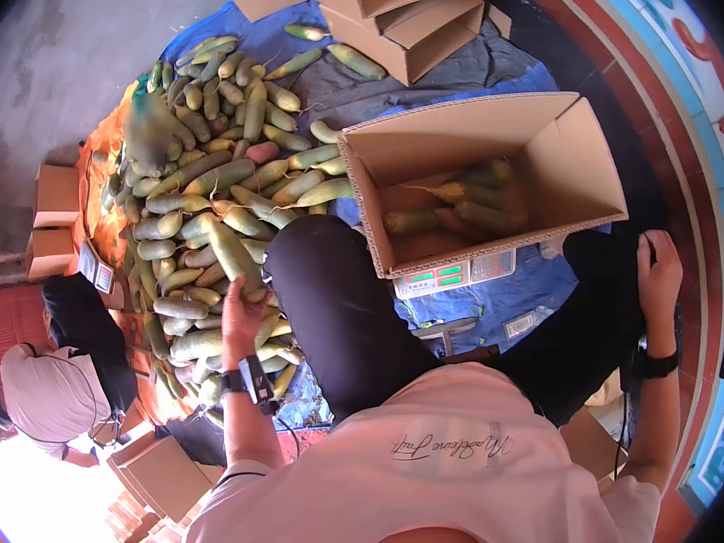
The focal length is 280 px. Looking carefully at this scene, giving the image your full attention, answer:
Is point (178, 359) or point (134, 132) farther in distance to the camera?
point (134, 132)

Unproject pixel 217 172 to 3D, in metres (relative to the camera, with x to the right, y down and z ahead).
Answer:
(-0.370, -0.256, 0.620)

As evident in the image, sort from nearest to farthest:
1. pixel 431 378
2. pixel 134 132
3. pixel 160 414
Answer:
pixel 431 378
pixel 134 132
pixel 160 414

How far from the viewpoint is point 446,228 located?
1.785ft

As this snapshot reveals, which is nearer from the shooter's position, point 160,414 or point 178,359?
point 178,359

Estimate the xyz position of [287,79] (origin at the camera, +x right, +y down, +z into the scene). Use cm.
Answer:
(-23.7, -63.3, 73.4)

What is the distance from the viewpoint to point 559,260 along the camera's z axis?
2.185 feet

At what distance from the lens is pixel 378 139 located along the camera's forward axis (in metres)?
0.34

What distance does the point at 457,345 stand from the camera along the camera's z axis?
2.356 ft

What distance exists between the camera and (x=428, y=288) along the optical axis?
69.8cm

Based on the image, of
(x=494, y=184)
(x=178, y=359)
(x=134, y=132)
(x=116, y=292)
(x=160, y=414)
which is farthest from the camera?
(x=160, y=414)

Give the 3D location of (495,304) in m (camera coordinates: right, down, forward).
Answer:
(0.370, 0.092, 0.707)

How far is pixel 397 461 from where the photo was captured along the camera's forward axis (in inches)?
8.47

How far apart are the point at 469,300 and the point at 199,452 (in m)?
1.31

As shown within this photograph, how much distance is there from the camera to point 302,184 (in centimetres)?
69.1

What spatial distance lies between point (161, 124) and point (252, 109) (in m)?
0.35

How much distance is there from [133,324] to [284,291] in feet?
3.66

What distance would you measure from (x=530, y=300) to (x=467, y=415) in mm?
584

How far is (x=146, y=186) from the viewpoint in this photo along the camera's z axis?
0.59m

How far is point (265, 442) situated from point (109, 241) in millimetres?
1275

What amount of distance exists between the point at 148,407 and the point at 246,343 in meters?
1.18

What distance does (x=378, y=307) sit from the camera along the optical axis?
333mm

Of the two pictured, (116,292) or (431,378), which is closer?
(431,378)
